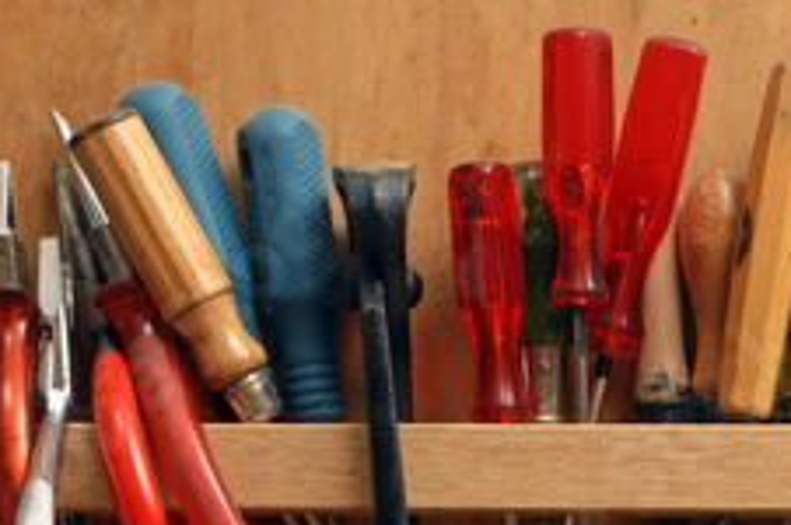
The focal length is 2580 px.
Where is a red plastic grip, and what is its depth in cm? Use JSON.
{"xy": [645, 183], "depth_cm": 83.9}
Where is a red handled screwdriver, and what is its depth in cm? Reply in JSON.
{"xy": [579, 197], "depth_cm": 83.9}
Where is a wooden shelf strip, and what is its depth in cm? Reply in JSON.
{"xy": [775, 463], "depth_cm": 83.7}
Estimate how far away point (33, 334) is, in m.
0.866
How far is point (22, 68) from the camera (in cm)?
90.3
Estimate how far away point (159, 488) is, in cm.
84.0
